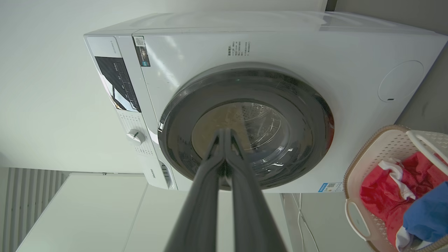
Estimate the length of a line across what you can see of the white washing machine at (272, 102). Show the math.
True size ≈ 81.0 cm
Edge pixels: (112, 102), (407, 102)
Apparent size = 407 − 112 = 295 px
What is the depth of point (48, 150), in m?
1.397
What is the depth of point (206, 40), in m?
0.360
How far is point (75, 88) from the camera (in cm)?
104.5
